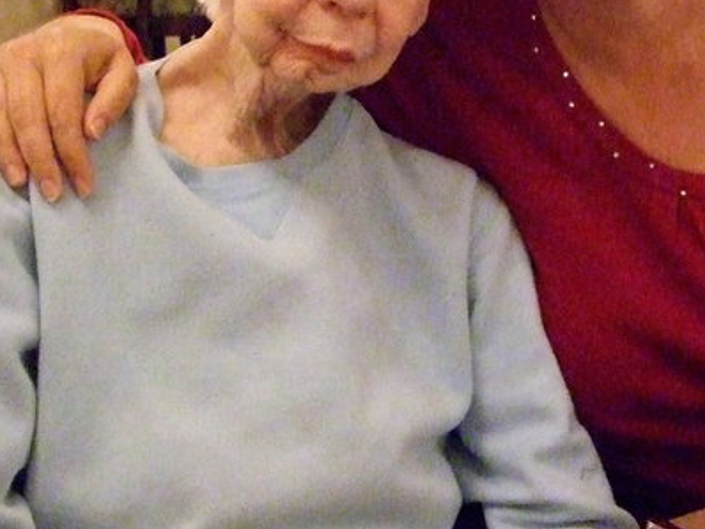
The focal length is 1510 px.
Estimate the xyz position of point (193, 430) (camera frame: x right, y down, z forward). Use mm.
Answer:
(-127, 134, 1254)

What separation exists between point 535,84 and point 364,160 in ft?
0.72

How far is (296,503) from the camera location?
1.26 meters

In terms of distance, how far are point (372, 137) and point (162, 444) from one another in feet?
1.12

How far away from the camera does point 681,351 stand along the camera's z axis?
140cm

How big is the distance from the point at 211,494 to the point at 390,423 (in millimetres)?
160

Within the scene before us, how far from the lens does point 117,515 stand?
4.15 feet

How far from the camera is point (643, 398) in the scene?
1.42 metres

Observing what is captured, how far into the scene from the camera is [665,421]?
4.71 feet

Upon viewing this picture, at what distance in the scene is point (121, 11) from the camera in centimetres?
483

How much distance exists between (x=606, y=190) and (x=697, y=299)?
5.3 inches

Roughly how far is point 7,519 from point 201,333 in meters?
0.21

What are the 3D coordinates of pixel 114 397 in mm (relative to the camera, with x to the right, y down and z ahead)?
(-194, 108, 1269)

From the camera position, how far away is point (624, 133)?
1.45 metres

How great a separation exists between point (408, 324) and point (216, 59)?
30cm

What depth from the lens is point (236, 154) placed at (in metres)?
1.36

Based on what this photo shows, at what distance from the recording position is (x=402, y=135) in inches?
59.7

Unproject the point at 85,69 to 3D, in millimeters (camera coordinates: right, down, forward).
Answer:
(-233, -171, 1344)
